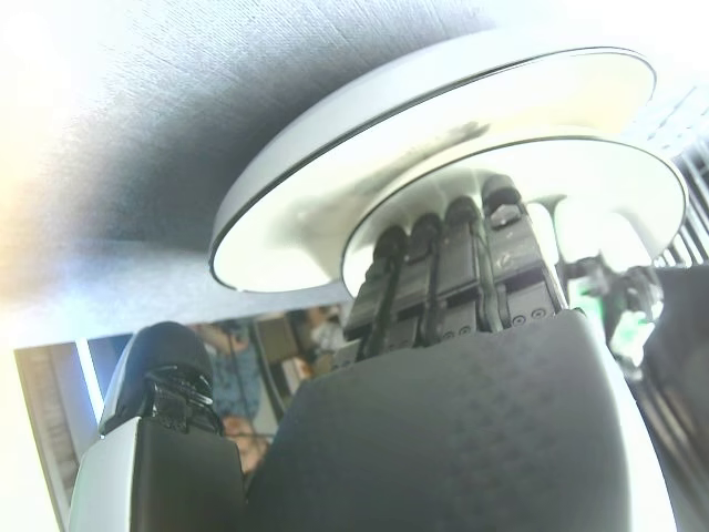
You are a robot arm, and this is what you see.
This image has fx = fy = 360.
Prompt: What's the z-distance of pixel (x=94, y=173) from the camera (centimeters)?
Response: ~10.8 cm

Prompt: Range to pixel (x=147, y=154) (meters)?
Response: ~0.110 m

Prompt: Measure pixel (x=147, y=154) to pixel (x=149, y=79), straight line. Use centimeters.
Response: ~2.9 cm

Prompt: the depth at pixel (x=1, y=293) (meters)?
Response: ~0.148 m

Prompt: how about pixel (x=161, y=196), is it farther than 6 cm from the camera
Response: yes

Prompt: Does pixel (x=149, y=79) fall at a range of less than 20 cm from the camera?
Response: yes

